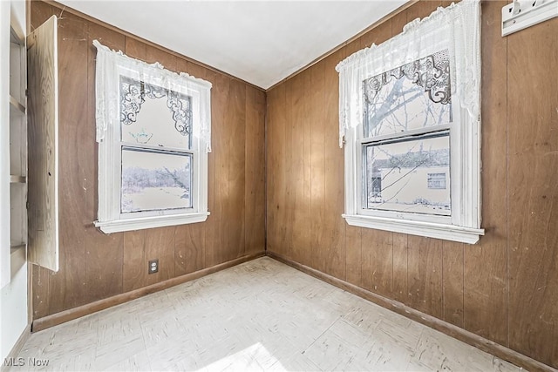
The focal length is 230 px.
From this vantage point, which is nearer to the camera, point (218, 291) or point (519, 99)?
point (519, 99)

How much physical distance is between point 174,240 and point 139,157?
89 centimetres

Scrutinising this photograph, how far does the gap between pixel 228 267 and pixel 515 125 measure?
279cm

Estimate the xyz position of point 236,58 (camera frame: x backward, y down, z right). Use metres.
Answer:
(-2.47, -1.38, -0.46)

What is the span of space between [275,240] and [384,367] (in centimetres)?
189

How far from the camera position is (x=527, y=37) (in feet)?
4.24

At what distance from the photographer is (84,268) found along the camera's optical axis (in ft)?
6.02

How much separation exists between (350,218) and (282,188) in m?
1.06

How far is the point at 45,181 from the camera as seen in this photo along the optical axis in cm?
144

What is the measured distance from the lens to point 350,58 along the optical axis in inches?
83.0

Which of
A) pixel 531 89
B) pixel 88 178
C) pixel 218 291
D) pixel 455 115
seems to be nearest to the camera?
pixel 531 89

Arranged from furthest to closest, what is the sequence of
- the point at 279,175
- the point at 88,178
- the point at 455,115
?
1. the point at 279,175
2. the point at 88,178
3. the point at 455,115

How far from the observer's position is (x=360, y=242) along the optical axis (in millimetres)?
2100

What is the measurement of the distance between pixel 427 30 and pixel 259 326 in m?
2.45

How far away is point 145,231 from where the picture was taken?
2.14 m

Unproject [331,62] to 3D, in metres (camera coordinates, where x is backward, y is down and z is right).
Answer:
(-2.32, -1.26, 0.54)

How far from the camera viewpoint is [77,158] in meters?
1.80

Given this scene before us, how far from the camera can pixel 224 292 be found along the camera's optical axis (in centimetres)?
218

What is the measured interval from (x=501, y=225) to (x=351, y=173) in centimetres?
107

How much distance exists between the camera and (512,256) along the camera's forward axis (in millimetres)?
1342

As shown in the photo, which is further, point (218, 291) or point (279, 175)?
point (279, 175)

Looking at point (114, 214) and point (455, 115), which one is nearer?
point (455, 115)

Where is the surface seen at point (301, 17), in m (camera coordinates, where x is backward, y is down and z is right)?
(-1.89, -1.40, 0.18)
